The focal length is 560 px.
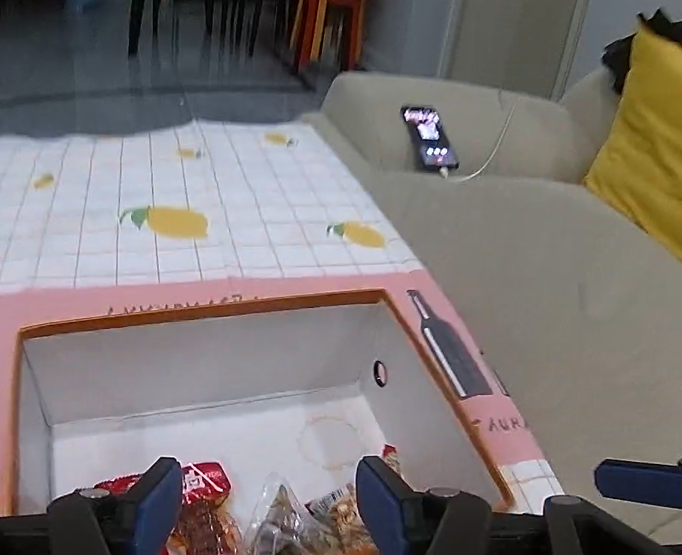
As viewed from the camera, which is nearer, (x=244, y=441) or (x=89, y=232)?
(x=244, y=441)

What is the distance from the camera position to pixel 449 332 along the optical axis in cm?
61.3

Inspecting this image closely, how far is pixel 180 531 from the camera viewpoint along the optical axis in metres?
0.351

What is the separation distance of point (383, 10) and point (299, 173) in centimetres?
207.0

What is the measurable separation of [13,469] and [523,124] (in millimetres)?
1151

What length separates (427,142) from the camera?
100.4 centimetres

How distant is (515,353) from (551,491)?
18.9 cm

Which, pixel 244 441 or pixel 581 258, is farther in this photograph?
pixel 581 258

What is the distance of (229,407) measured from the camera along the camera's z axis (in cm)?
46.9

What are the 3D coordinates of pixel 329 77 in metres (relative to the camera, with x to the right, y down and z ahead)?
(-0.038, -1.053, 2.801)

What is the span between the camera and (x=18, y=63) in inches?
103.25

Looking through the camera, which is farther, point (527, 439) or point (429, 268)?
point (429, 268)

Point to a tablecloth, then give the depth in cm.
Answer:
[191, 197], 75.8 cm

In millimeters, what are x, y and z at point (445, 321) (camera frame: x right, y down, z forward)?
(119, 48, 626)

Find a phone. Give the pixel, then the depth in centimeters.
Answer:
(429,136), 101.3 centimeters

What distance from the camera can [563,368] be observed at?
607 mm

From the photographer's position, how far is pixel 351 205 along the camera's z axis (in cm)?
81.3

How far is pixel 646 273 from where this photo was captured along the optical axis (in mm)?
830

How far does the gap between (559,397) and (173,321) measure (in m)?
0.414
